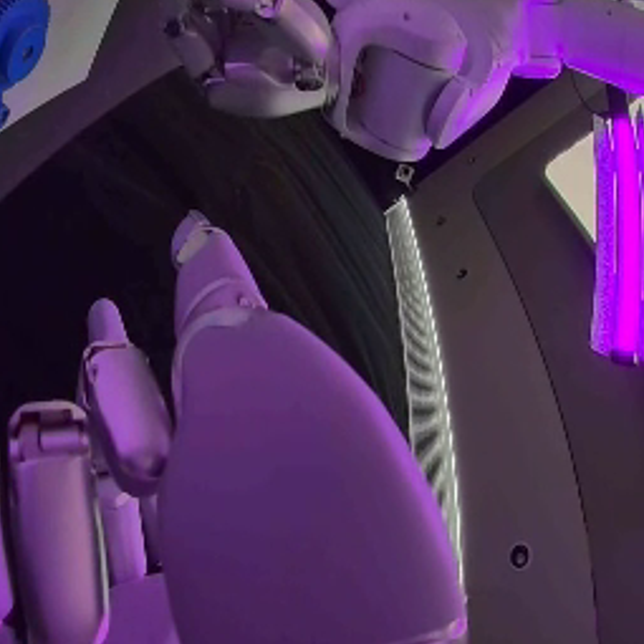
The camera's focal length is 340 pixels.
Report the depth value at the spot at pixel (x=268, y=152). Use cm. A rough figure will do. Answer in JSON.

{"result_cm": 159}

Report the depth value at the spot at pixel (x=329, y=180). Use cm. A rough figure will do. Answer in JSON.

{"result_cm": 229}

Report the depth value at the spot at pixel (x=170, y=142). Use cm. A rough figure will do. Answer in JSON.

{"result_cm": 96}

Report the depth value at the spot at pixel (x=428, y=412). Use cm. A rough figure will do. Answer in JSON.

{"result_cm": 185}

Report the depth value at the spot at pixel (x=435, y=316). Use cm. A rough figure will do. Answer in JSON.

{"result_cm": 227}

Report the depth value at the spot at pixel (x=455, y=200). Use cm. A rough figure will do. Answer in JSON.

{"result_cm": 279}

